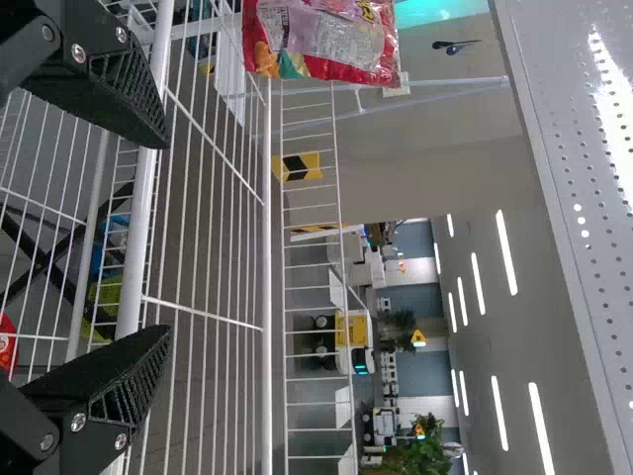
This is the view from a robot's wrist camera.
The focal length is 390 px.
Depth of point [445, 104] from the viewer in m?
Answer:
About 1.62 m.
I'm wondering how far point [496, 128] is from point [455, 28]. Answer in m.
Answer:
About 0.53 m.
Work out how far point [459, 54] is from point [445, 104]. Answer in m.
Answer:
0.26 m
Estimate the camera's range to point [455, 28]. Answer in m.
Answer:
Somewhere near 1.72 m.
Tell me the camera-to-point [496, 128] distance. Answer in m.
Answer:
Point [496, 128] sits about 1.55 m away.
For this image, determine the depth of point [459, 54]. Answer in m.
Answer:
Roughly 1.68 m.
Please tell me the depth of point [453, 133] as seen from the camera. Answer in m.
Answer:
The depth is 1.58 m.
